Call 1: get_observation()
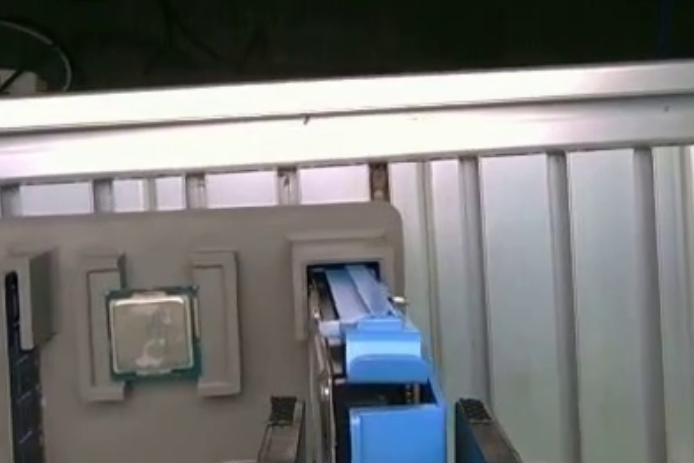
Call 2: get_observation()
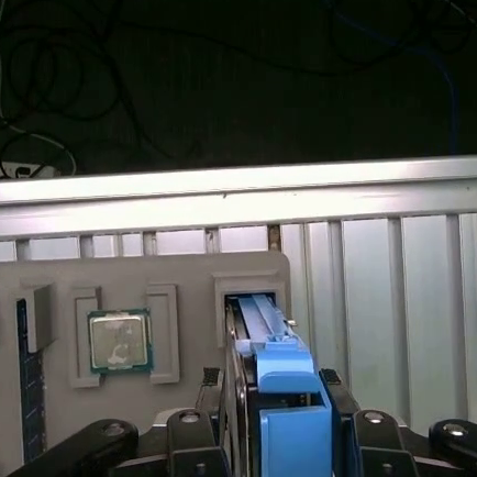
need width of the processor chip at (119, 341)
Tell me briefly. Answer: I'd estimate 1.4 inches.
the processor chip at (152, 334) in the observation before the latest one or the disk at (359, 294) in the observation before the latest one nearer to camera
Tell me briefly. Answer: The disk, it seems.
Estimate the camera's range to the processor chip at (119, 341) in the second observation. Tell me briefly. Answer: About 10.0 inches from the camera.
